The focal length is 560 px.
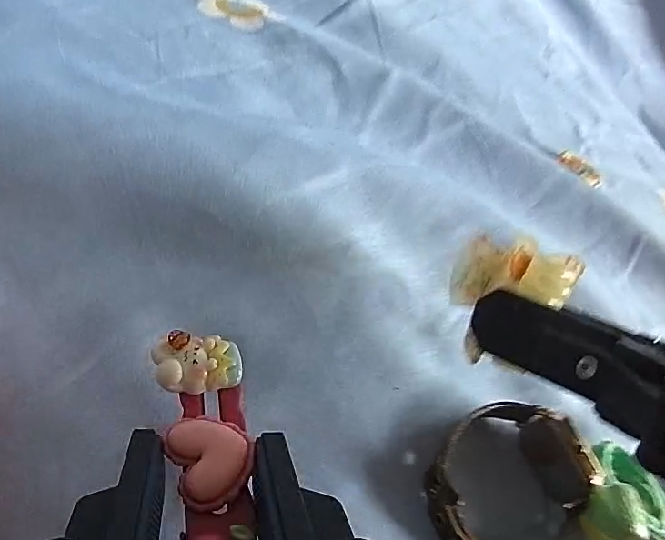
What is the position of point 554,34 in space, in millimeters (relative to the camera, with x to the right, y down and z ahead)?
(194, -194, 415)

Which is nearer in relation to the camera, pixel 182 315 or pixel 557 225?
pixel 182 315

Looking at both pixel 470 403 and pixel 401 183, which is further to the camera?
pixel 401 183

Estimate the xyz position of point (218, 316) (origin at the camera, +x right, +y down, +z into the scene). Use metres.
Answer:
(-0.035, 0.014, 0.171)

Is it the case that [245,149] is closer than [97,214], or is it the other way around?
[97,214]

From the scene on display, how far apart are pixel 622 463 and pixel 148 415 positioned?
0.173 metres

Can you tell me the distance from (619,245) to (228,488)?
0.805 ft

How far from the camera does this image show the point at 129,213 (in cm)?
17.8

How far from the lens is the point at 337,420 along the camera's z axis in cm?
16.6

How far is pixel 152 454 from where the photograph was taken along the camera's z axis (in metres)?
0.101

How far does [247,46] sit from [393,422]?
0.181 m

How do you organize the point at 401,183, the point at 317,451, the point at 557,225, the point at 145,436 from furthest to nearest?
the point at 557,225, the point at 401,183, the point at 317,451, the point at 145,436

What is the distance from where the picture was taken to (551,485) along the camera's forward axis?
0.179 m

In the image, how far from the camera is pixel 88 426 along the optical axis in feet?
0.452

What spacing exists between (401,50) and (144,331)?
22.8 centimetres

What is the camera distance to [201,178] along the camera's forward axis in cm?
19.2

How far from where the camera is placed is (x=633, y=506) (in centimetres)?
16.4

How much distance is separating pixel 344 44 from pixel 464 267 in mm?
163

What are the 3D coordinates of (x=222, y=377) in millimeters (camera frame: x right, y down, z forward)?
(-25, 25, 128)

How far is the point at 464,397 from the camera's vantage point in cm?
18.8

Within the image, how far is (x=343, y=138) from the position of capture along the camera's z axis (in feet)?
0.760

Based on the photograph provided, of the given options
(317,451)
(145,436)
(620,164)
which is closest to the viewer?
(145,436)

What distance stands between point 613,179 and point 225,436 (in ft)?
1.048
